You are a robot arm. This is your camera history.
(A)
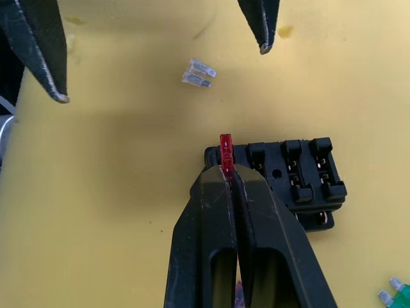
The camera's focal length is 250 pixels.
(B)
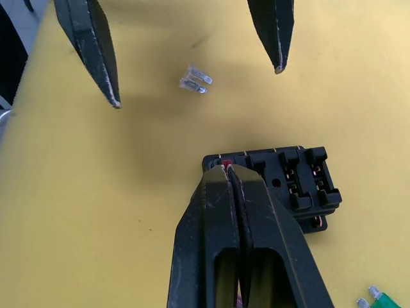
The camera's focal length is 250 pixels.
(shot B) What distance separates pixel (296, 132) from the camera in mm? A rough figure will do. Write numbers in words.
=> one hundred sixty-three millimetres
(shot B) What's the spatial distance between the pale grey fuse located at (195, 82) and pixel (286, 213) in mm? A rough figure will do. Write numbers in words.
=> one hundred twenty-three millimetres
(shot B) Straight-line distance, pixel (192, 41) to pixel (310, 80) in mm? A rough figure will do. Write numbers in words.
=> ninety millimetres
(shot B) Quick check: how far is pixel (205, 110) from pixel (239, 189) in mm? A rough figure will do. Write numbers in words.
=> ninety-seven millimetres
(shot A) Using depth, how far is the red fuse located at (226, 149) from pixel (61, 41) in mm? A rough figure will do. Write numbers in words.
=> eighty-three millimetres
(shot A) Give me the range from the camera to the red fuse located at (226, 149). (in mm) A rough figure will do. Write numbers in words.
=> one hundred thirteen millimetres
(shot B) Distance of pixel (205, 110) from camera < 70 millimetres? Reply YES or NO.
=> NO
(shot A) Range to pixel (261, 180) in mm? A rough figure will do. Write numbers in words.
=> seventy-six millimetres
